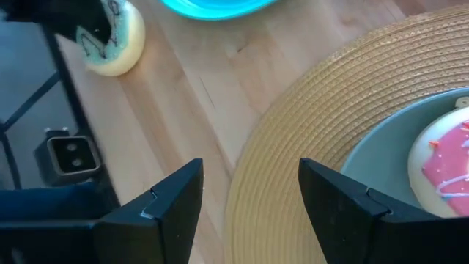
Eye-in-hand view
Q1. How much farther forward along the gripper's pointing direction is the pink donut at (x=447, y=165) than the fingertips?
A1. approximately 0.026 meters

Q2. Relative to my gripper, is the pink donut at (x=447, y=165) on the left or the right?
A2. right

